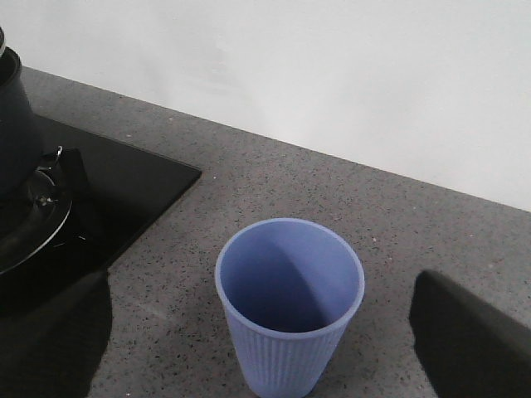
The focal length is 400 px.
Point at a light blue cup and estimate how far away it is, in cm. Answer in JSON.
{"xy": [290, 282], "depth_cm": 28.6}
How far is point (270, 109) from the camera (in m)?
0.501
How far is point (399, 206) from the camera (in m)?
0.433
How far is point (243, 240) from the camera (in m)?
0.253
